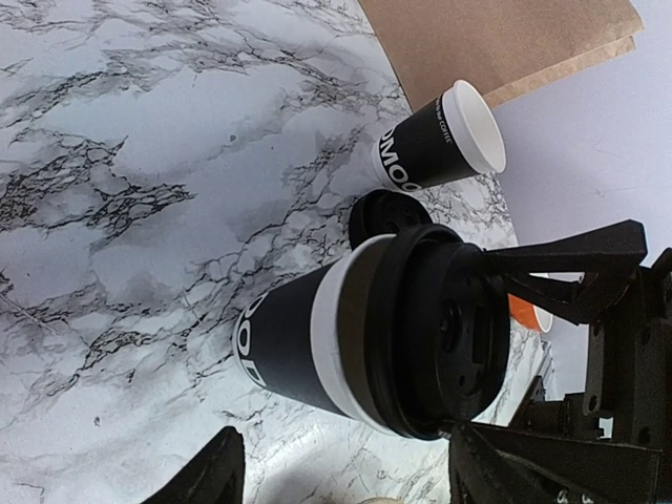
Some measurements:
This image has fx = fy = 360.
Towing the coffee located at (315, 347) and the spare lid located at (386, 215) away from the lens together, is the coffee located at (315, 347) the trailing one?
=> Yes.
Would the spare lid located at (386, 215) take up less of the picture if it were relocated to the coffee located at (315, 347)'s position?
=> No.
